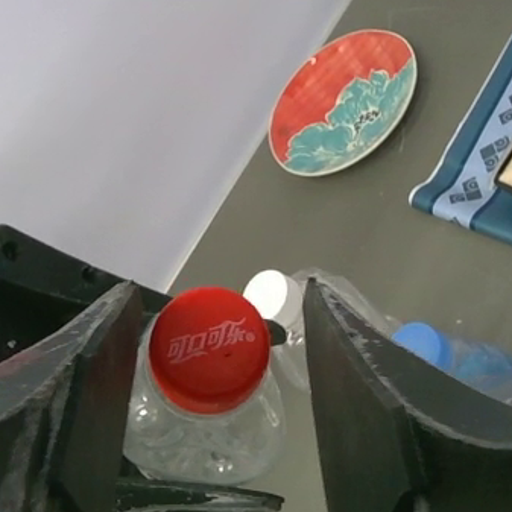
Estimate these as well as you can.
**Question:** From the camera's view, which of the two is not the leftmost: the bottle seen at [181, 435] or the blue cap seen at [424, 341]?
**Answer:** the blue cap

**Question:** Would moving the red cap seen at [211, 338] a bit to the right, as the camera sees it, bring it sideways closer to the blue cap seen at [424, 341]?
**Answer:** yes

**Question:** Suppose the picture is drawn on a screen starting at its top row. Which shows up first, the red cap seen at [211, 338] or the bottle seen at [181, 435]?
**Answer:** the red cap

